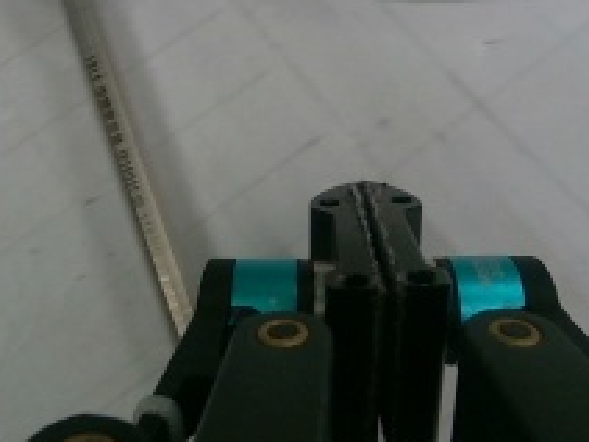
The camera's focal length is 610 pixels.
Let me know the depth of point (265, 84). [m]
0.131 m
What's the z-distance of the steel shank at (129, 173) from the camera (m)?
0.126 m
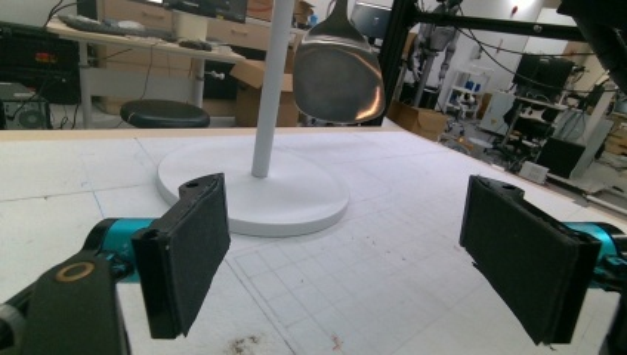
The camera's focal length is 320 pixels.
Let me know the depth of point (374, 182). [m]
0.443 m
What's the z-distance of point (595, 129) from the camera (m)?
3.251 m
